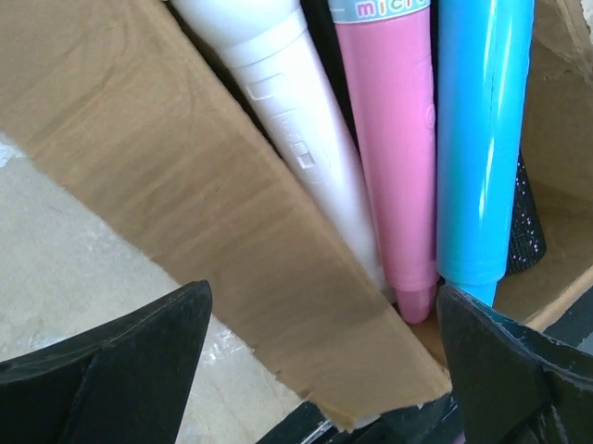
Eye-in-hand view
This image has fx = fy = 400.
forward reach from fingertips to the cardboard box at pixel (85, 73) = 4.3 cm
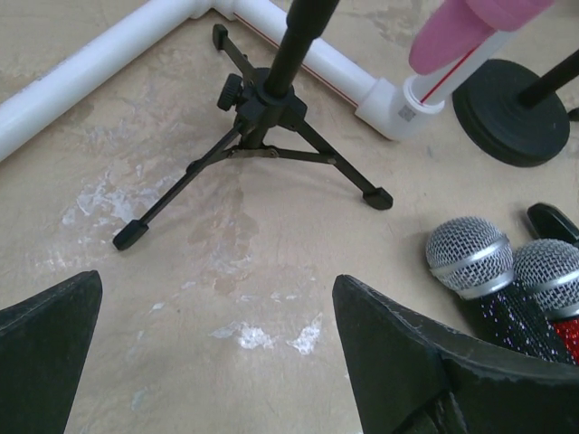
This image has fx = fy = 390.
forward reach from fingertips to the dark microphone at pixel (469, 253) = 6.6 cm
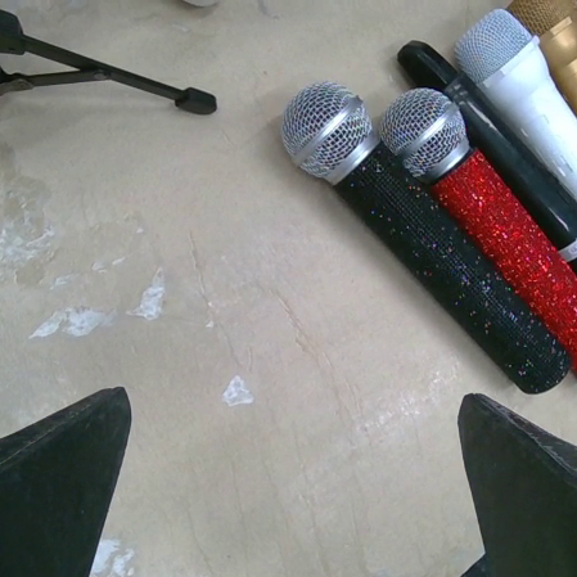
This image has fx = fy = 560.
forward reach from fingertips to the dark microphone at pixel (334, 147) = 18.4 cm
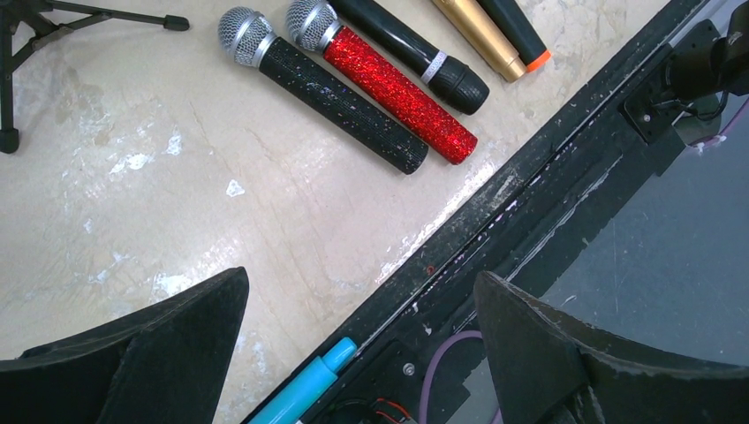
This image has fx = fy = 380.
forward reach from fingertips to the dark microphone at pixel (256, 48) = 26.4 cm
